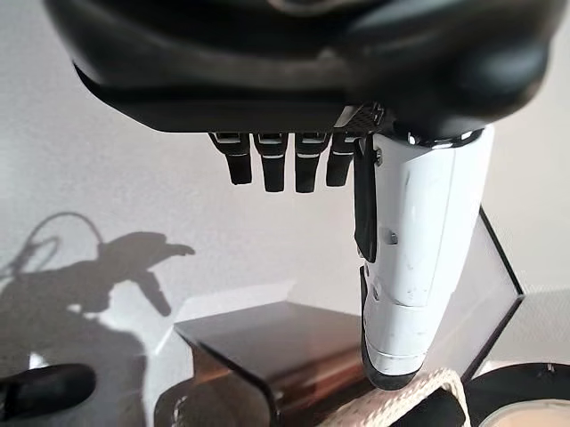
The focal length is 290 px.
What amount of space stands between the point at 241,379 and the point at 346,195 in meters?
0.839

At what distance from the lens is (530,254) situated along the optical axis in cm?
183.8

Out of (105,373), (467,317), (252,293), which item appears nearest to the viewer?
(105,373)

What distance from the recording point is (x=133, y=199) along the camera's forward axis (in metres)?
0.612

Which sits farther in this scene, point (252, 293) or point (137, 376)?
point (252, 293)

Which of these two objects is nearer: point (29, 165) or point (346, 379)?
point (346, 379)

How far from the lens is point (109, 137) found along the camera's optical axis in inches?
24.51

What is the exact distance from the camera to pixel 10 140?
20.29 inches

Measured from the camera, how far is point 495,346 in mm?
1444

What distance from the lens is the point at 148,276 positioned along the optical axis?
1.917ft

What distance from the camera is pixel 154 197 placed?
0.642 metres

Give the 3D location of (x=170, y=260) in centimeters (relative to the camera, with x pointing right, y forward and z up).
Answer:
(-26.3, 62.0, -10.9)

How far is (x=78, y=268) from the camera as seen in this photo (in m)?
0.518

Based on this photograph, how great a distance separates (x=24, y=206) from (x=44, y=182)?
0.054 meters

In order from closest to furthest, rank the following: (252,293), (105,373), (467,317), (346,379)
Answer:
(346,379)
(105,373)
(252,293)
(467,317)

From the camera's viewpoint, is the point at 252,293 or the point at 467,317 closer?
the point at 252,293

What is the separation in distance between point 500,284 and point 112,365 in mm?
2107

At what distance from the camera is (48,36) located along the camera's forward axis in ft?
2.005

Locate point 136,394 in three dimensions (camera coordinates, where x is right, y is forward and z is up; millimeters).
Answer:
(-278, 513, -330)

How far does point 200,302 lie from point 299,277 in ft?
0.952

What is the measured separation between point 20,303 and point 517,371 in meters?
0.889

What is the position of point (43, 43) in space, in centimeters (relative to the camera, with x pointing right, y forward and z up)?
(-52.6, 60.0, 35.3)

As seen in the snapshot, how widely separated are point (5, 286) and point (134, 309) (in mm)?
195
